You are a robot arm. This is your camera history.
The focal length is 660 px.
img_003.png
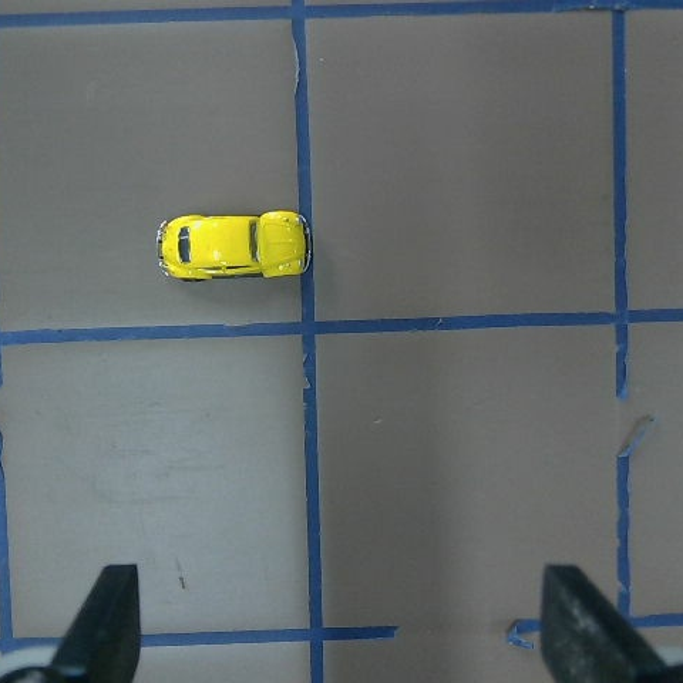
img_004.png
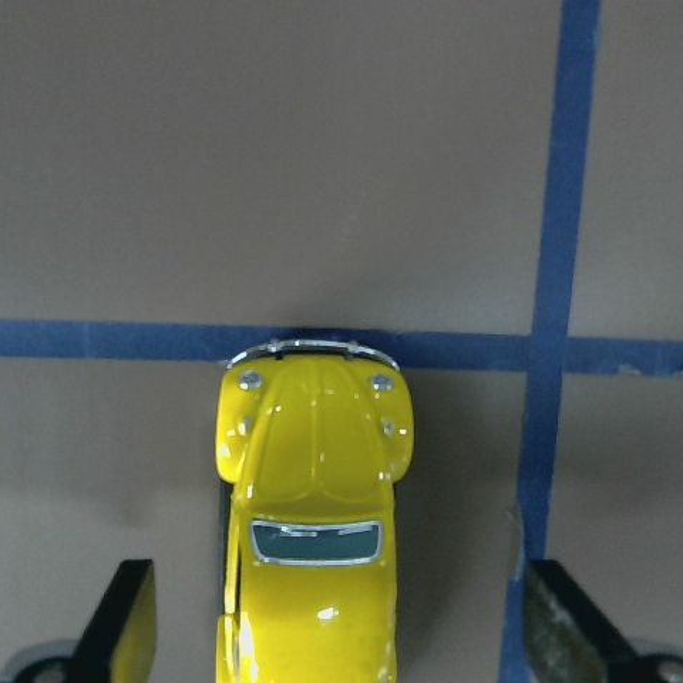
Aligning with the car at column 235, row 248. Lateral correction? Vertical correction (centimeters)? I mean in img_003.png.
4.9 cm to the left, 9.0 cm up
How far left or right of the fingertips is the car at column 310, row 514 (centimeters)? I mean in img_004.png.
0.6 cm to the left
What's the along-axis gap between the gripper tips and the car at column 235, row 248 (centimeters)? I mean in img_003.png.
31.5 cm
